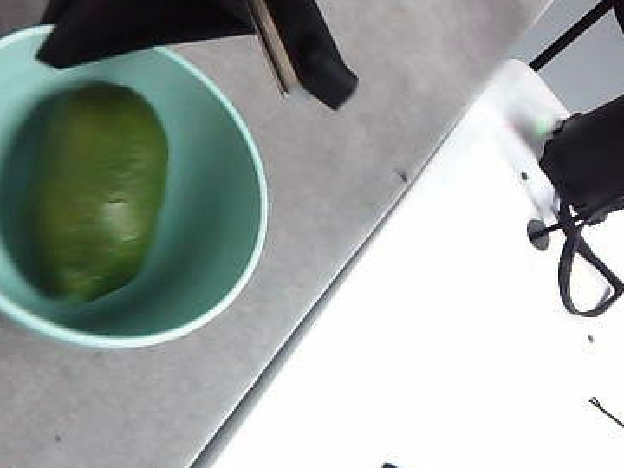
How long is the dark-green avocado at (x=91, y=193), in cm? 8.2 centimeters
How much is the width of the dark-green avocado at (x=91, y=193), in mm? 47 millimeters
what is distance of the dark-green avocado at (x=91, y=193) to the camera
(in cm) 28.2 centimeters
